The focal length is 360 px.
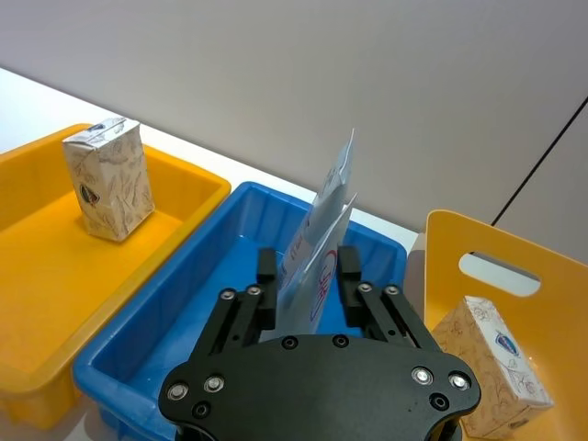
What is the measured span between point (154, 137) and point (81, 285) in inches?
11.77

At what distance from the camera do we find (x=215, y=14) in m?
0.453

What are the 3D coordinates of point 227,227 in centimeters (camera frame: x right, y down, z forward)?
(-6.6, 0.8, 35.0)

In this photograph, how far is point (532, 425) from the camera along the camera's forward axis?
31.0 centimetres

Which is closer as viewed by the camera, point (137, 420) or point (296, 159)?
point (137, 420)

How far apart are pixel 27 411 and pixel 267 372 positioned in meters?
0.177

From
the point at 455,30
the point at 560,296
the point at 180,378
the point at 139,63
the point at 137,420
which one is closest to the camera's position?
the point at 180,378

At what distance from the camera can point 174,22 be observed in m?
0.471

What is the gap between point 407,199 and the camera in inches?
20.80

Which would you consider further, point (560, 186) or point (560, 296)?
point (560, 186)

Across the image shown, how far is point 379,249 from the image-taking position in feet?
1.184

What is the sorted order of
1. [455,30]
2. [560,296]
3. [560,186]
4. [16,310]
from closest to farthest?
[16,310] < [560,296] < [455,30] < [560,186]

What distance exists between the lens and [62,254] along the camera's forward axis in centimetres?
31.5

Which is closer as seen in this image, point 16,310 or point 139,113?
point 16,310

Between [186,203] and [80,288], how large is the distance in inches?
5.18

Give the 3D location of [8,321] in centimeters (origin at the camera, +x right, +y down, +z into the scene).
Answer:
(-20.8, 7.4, 25.9)

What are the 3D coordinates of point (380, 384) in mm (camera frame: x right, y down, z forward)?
(24, 47, 101)

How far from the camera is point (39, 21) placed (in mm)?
519

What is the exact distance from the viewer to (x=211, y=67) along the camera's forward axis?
49.4cm

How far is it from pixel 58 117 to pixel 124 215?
268 mm

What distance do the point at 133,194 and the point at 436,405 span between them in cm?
32.2

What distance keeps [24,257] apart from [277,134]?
34.0cm

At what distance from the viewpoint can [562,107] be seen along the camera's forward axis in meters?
0.411
